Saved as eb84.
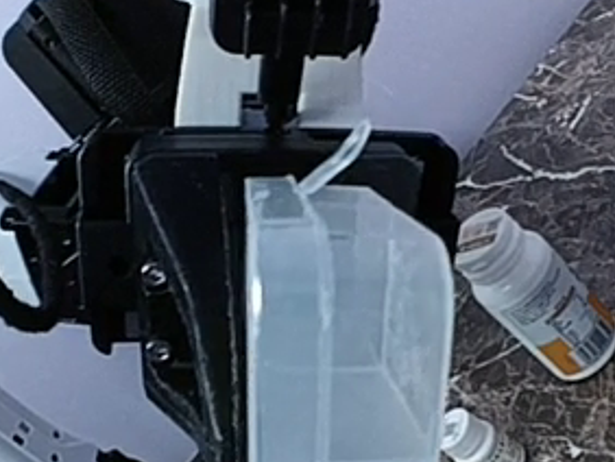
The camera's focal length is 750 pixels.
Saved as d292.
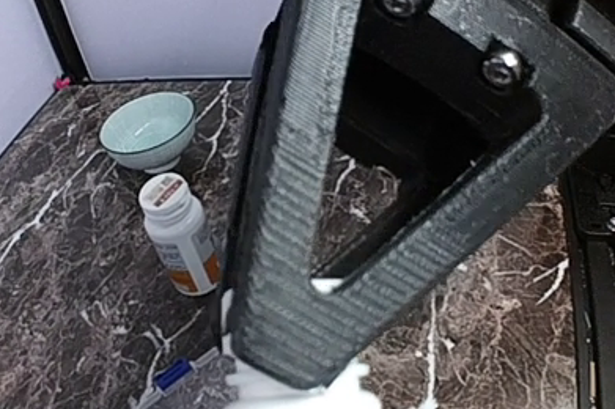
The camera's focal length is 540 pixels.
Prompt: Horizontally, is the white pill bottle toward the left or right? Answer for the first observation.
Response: Right.

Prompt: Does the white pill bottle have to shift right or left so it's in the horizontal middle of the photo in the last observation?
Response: Right.

